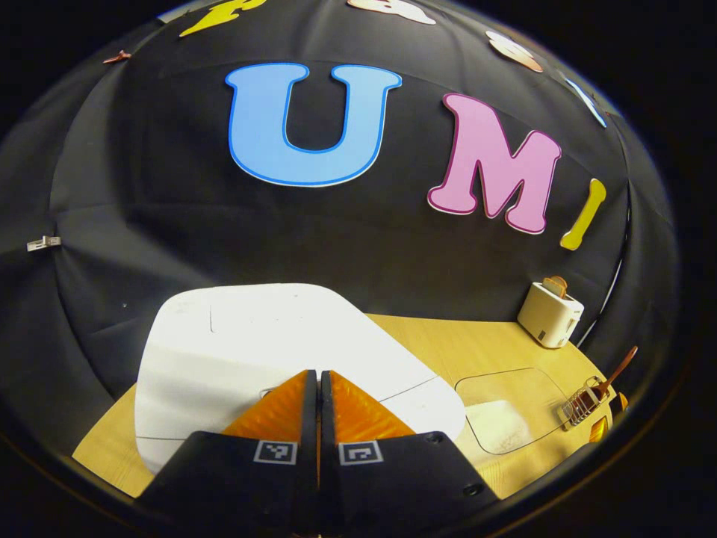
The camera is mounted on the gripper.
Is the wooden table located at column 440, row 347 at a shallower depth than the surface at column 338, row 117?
no
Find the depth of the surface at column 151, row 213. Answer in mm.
around 376 millimeters
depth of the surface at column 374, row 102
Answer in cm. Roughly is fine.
around 33 centimeters
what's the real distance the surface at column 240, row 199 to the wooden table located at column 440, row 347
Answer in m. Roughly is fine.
around 0.60 meters
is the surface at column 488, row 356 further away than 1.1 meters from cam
no
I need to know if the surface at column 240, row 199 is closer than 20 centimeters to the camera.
no
